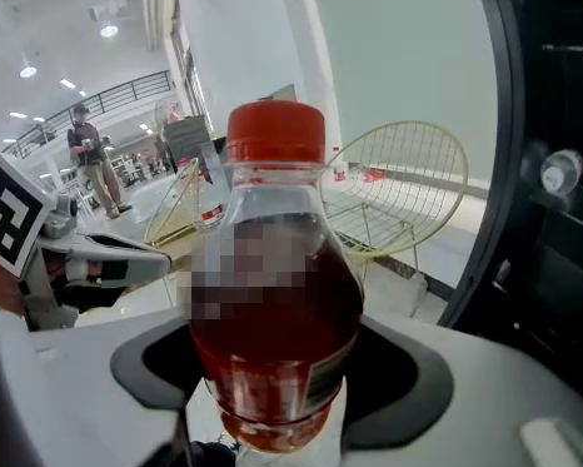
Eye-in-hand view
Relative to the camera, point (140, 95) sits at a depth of 340 cm.
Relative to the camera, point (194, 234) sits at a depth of 159 cm.
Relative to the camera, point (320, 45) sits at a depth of 75 cm.
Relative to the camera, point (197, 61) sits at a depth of 192 cm.
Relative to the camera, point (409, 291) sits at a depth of 85 cm.
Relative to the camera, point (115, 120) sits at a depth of 328 cm.
